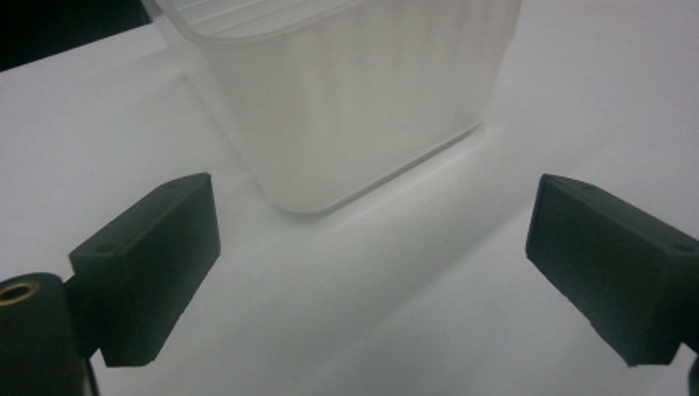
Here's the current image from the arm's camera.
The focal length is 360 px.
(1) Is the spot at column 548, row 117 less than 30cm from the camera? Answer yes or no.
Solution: yes
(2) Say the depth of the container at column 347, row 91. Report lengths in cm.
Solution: 12.3
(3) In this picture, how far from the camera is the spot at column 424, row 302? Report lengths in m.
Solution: 0.134
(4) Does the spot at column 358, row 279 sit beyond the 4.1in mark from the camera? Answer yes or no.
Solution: yes
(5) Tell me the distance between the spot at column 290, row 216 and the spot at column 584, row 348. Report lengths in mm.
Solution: 124
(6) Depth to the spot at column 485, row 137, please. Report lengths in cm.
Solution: 19.6
